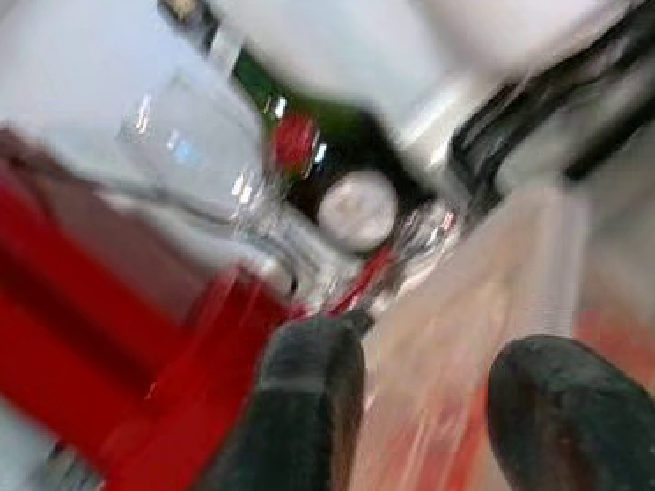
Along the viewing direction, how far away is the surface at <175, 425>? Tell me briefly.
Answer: Roughly 46.4 centimetres from the viewpoint.
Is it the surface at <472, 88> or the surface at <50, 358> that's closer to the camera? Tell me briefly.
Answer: Looks like the surface at <50, 358>.
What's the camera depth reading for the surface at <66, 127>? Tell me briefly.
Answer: Around 62.5 centimetres.
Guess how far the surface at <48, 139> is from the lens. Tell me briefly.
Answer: Maybe 62.8 centimetres.
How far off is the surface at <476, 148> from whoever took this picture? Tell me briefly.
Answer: Around 46.6 centimetres.
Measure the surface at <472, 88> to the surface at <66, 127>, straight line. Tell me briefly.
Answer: Roughly 34.4 centimetres.
